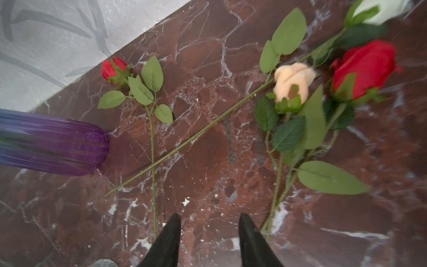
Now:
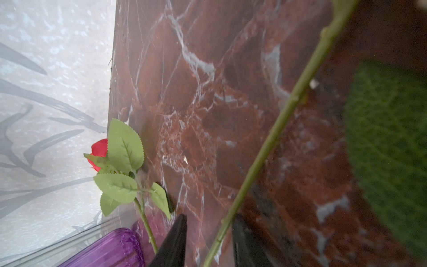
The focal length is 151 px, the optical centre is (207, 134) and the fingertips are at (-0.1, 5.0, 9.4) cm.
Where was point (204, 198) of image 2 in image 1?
[199, 117]
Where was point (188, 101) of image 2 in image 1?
[213, 78]
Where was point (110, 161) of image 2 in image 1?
[141, 76]
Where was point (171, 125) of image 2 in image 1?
[196, 82]
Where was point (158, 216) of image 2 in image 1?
[151, 123]
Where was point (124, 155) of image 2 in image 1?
[149, 79]
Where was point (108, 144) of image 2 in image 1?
[143, 67]
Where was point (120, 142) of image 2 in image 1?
[151, 71]
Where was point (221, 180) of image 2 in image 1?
[213, 111]
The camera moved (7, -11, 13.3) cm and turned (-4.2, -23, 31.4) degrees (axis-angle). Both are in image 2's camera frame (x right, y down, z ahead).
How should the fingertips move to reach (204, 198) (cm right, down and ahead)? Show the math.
In image 1: (199, 117)
Lens distortion: small
Without the rotation = (199, 117) rotated by (4.2, 23, -31.4) degrees = (247, 95)
Disparity in y = 95 - 198 = -103 px
Pixels from centre = 95 - 134 = -39 px
Depth = (focal length · move down - pixels from centre · move ahead) / disparity = (151 · (-11) - (-39) · 13.3) / (-103) = (-1661 - (-518.7)) / (-103) = -1142.3 / (-103) = 11.1 cm
Right of the camera ≈ -0.3 cm
Down from the camera ≈ 4.4 cm
Offset = (right, down, depth) - fingertips = (-0.3, 4.4, 11.1) - (-0.1, 5.0, 9.4) = (-0.2, -0.6, 1.7) cm
Between the fingers? no
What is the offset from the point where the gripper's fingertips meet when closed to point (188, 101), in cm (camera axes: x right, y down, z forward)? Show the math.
In image 1: (213, 78)
Lens distortion: small, but non-square pixels can throw off triangulation
Depth by eye ≈ 12.1 cm
Right of the camera = (x - centre x) · depth / focal length = (188 - 207) · 12.1 / 151 = -1.5 cm
Down from the camera = (y - centre y) · depth / focal length = (101 - 134) · 12.1 / 151 = -2.6 cm
Offset = (right, down, depth) - fingertips = (-1.5, -2.6, 12.1) - (-0.1, 5.0, 9.4) = (-1.4, -7.6, 2.7) cm
Between the fingers? no
